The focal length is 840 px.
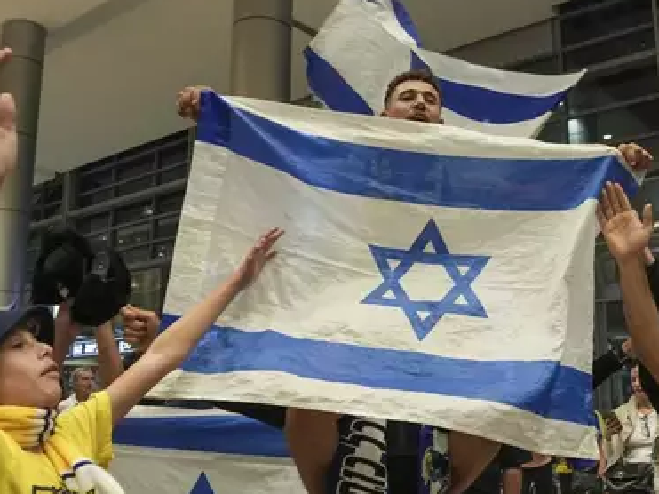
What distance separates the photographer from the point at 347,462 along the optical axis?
1.81m

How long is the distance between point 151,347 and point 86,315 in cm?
51

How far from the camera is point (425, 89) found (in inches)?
92.5

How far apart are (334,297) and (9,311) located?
2.43 ft

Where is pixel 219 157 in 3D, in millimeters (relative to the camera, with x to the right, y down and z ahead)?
(-280, -230, 2210)

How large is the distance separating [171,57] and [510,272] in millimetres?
7264

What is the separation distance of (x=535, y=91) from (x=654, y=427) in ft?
8.04

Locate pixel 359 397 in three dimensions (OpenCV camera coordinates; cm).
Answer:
(7, 32, 181)

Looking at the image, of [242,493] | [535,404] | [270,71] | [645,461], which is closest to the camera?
[535,404]

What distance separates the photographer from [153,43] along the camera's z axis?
8479 mm

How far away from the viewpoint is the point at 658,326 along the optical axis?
1989mm

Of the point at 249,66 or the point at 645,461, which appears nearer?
the point at 645,461

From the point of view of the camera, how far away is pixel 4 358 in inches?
61.8

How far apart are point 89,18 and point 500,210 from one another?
671 cm

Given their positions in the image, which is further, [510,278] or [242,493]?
[242,493]

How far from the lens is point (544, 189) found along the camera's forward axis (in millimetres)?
2129

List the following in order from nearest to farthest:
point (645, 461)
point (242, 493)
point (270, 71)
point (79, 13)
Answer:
point (242, 493) < point (645, 461) < point (270, 71) < point (79, 13)

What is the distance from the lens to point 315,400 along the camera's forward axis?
181 cm

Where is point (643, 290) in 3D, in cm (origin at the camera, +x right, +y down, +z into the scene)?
(79, 11, 204)

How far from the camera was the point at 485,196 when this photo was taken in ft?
7.03

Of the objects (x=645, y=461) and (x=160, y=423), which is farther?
(x=645, y=461)

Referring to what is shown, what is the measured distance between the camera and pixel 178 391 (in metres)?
1.94

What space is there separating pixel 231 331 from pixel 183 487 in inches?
35.3
